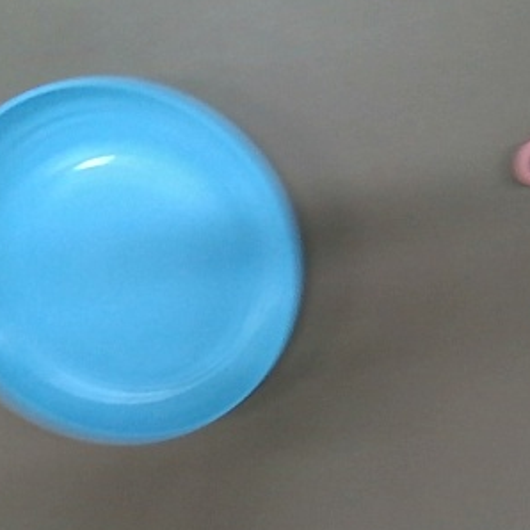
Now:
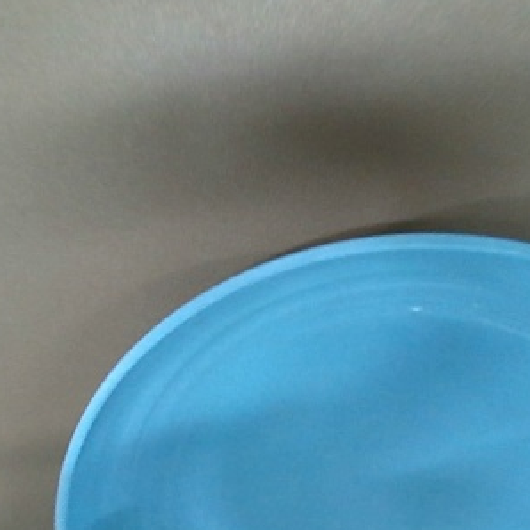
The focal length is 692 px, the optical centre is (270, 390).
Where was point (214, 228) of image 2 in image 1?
[20, 87]
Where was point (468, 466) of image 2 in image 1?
[151, 219]
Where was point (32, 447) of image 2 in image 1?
out of view
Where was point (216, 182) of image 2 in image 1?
[21, 64]
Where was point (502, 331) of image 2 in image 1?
[156, 140]
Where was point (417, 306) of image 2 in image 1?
[114, 126]
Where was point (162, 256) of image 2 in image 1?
out of view
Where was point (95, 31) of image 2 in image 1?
out of view
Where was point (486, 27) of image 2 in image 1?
out of view
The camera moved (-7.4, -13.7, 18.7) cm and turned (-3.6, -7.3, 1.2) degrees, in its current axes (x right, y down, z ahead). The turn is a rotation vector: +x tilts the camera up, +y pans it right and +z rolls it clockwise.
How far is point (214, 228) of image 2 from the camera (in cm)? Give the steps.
In image 1: (20, 87)
Lens distortion: small
Without the rotation = (20, 87) rotated by (3.6, 7.3, -1.2) degrees = (103, 51)
Disparity in y = 51 − 228 = -177 px
Pixels from centre = 51 − 390 = -339 px
Depth = (focal length × move down − pixels from centre × move ahead) / disparity = (692 × (-13.7) − (-339) × 18.7) / (-177) = (-9480.4 − (-6339.3)) / (-177) = -3141.1 / (-177) = 17.7 cm
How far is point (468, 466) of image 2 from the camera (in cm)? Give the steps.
In image 1: (151, 219)
Lens distortion: small
Without the rotation = (151, 219) rotated by (3.6, 7.3, -1.2) degrees = (235, 176)
Disparity in y = 176 − 466 = -290 px
Pixels from centre = 176 − 390 = -214 px
Depth = (focal length × move down − pixels from centre × move ahead) / disparity = (692 × (-13.7) − (-214) × 18.7) / (-290) = (-9480.4 − (-4001.8)) / (-290) = -5478.6 / (-290) = 18.9 cm
